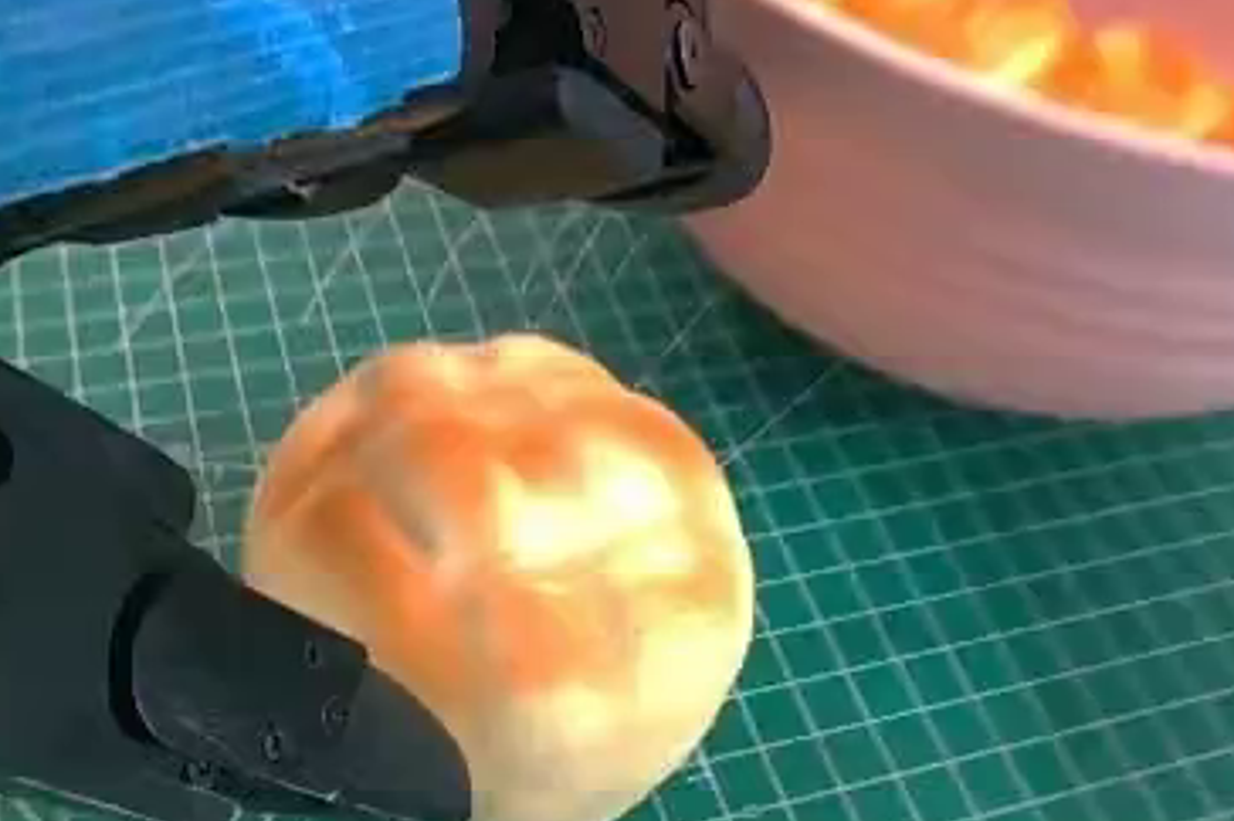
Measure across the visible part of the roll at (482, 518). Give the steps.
True span ≈ 7.0 cm
Endpoints: (362, 361), (674, 768)
Span in the image = √((674 - 362)² + (768 - 361)²) = 513 px
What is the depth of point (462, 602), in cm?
16.2
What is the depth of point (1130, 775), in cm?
21.1
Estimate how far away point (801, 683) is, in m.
0.216
